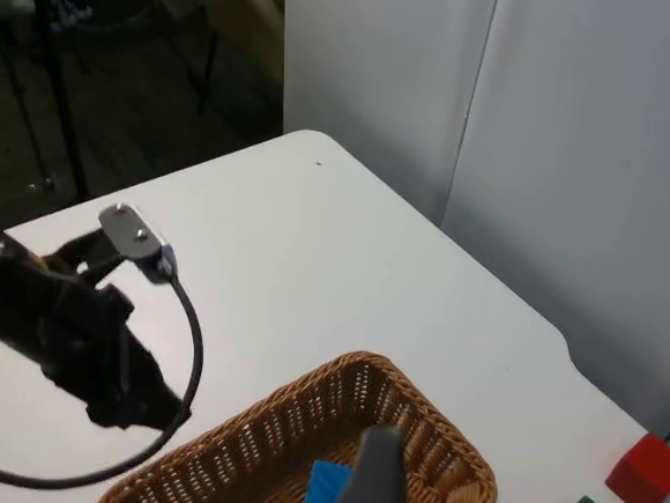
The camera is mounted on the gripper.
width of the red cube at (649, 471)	2.5 in.
